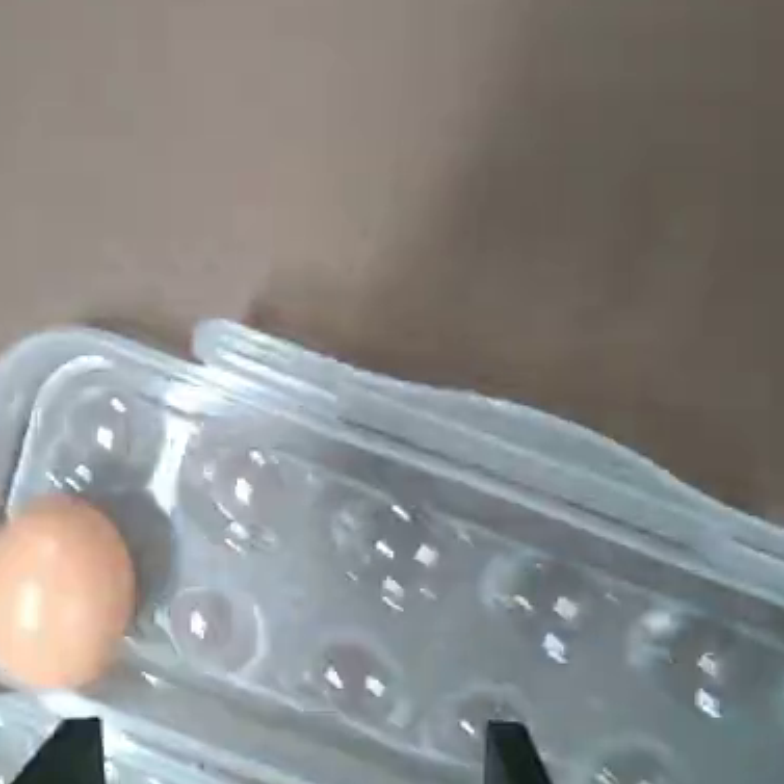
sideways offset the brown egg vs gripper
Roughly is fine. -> Left by 7 cm.
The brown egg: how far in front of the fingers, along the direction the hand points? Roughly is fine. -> 6 cm.
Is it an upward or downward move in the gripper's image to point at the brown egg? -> Up.
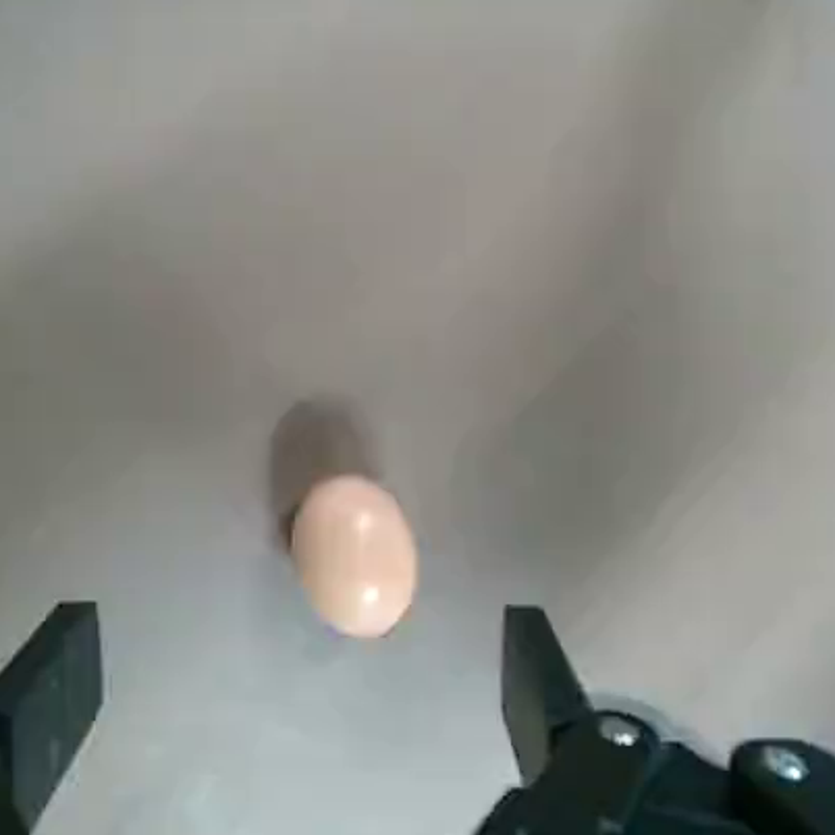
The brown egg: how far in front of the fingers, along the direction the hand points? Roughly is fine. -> 10 cm.
